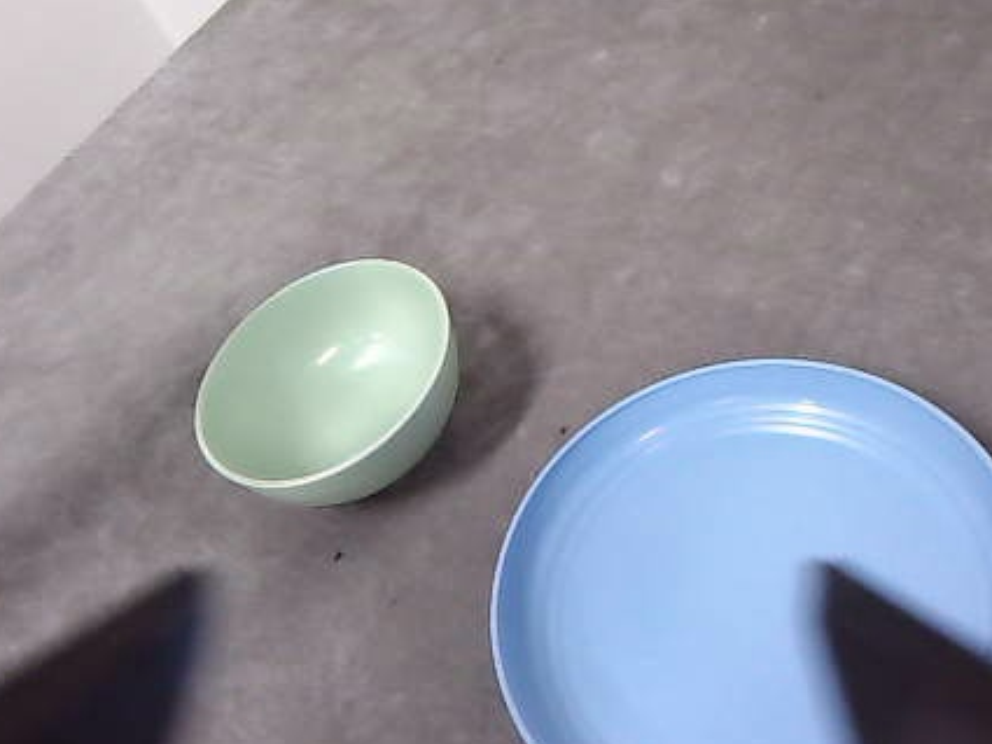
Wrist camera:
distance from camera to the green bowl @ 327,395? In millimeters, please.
566 millimeters
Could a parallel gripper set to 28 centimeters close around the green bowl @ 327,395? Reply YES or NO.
YES
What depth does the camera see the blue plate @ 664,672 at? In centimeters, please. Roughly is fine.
40 centimeters
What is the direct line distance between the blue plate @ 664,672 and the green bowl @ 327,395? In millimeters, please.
249 millimeters
